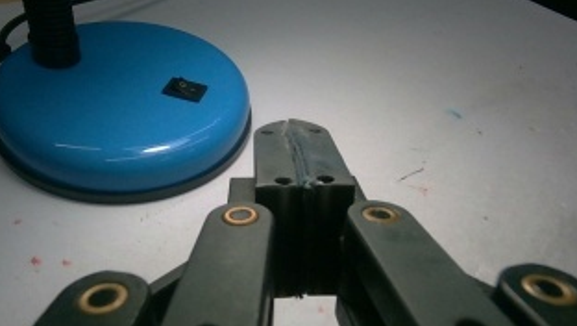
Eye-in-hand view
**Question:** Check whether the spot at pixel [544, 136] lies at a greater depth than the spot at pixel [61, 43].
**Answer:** Yes

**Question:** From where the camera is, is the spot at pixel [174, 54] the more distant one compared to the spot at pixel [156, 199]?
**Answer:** Yes

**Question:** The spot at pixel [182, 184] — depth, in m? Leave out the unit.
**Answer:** 0.203

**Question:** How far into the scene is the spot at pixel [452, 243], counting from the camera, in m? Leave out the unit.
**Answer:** 0.214

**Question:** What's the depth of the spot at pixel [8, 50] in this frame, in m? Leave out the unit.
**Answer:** 0.236

